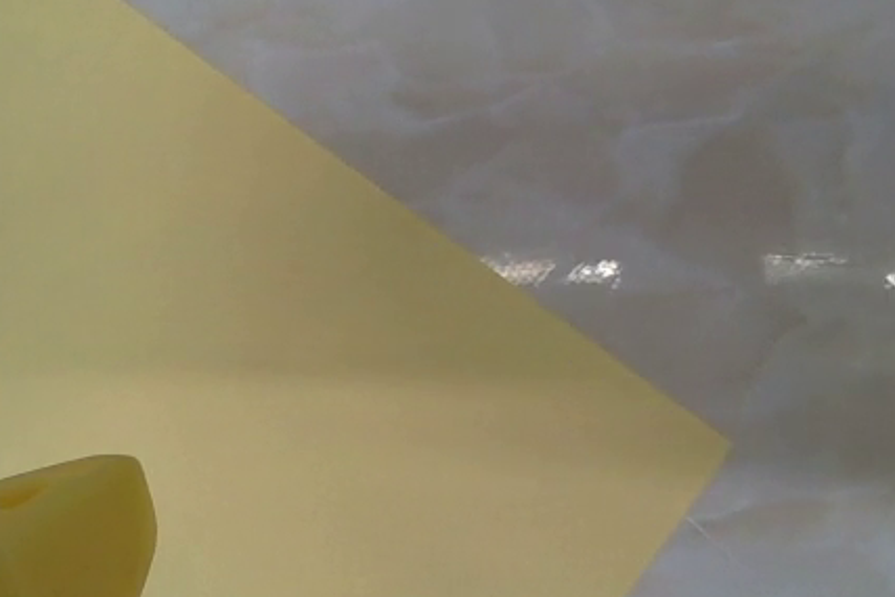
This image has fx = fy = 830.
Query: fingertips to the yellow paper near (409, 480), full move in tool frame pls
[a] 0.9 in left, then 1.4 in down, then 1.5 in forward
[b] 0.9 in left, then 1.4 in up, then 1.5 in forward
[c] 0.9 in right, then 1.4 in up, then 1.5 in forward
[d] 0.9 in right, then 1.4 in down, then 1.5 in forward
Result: [a] 0.9 in left, then 1.4 in down, then 1.5 in forward
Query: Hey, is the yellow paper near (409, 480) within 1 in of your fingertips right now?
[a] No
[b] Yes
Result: [a] No
